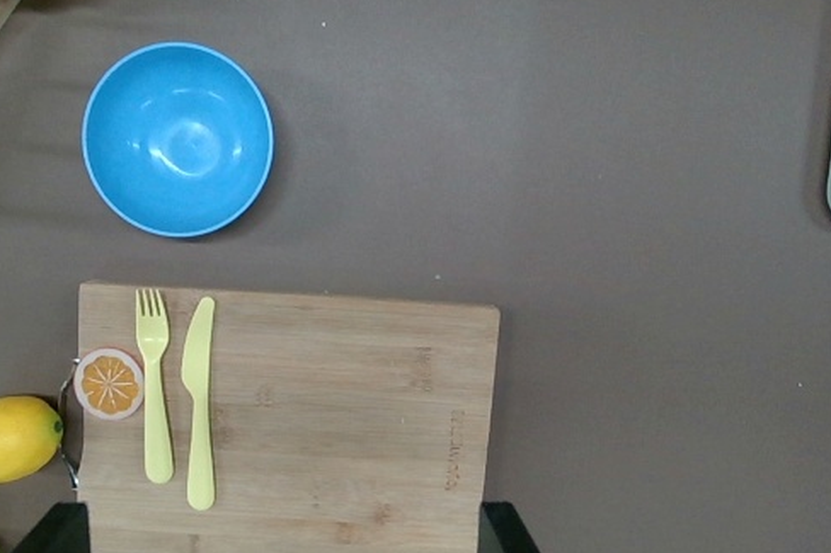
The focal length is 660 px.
**the orange seen at (108, 380) how wide
(a) 0.9 inches
(b) 0.5 inches
(c) 1.4 inches
(d) 2.2 inches**
(d) 2.2 inches

**Please determine how far apart the orange seen at (108, 380) and the cutting board seen at (353, 400) are.
(a) 18.6 inches
(b) 7.7 inches
(c) 12.0 inches
(d) 5.0 inches**
(b) 7.7 inches

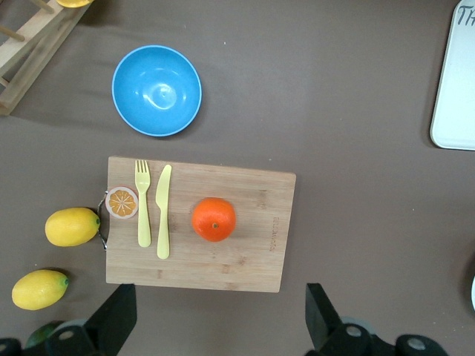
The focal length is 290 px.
**the cutting board seen at (243, 262) how wide
(a) 12.8 inches
(b) 6.7 inches**
(a) 12.8 inches

**Please determine how far apart the yellow knife seen at (164, 181) and the cutting board seen at (243, 262) are.
(a) 4.8 inches
(b) 1.6 inches
(c) 2.8 inches
(d) 8.4 inches**
(d) 8.4 inches

